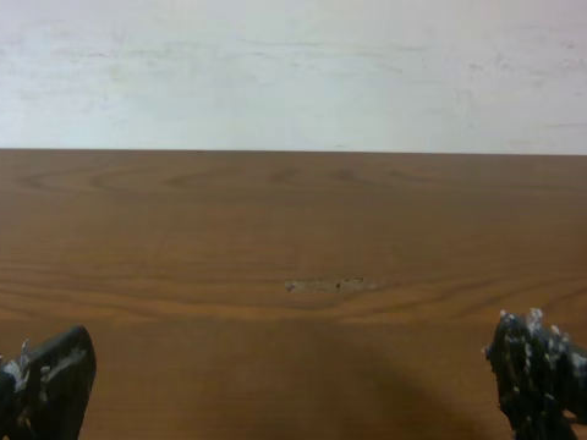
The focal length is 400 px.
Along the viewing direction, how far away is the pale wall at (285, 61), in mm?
545 mm.
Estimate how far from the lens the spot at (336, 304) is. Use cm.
34.1 cm.
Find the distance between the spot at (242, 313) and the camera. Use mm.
329 mm.
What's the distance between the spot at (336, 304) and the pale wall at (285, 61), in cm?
35.8 cm.
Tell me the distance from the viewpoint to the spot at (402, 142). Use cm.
61.2 cm.
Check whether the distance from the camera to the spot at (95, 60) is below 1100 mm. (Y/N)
Y.
